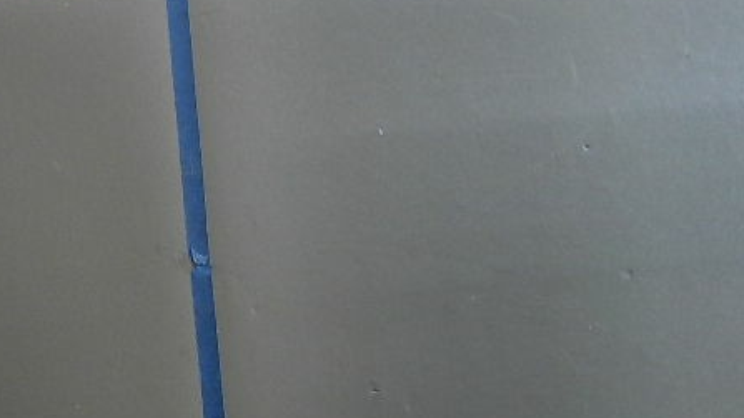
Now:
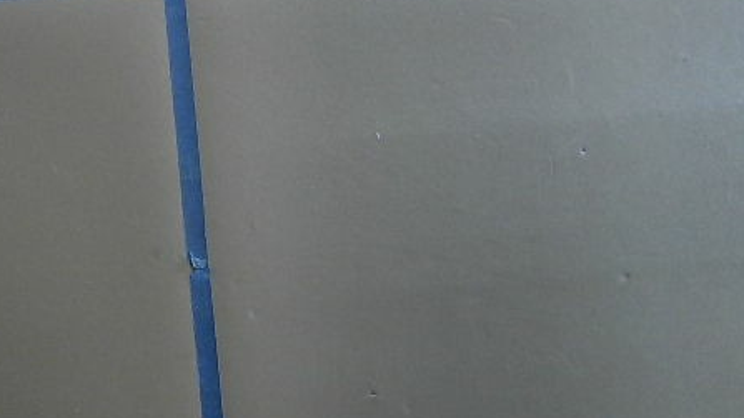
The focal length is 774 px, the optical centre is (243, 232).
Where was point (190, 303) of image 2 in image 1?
[191, 300]
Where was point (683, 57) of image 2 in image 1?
[686, 53]
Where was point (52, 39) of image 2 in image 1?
[53, 34]
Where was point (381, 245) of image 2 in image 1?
[383, 241]
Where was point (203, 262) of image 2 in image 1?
[205, 258]
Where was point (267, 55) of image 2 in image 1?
[268, 51]
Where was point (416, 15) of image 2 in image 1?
[419, 11]
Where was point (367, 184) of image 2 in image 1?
[369, 180]
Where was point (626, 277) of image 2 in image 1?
[629, 274]
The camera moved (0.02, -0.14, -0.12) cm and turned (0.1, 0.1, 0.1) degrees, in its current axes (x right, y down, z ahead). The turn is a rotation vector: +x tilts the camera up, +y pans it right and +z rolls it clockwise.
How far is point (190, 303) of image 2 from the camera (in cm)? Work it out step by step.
In image 1: (191, 300)
Lens distortion: small
Without the rotation = (191, 300) rotated by (-0.1, -0.1, -0.1) degrees = (190, 301)
Disparity in y = 301 - 303 = -2 px, too small to triangulate
Estimated depth: about 36.7 cm
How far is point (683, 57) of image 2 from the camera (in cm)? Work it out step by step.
In image 1: (686, 53)
Lens distortion: small
Without the rotation = (686, 53) rotated by (-0.1, -0.1, -0.1) degrees = (684, 54)
Disparity in y = 54 - 57 = -3 px, too small to triangulate
Estimated depth: about 37.8 cm
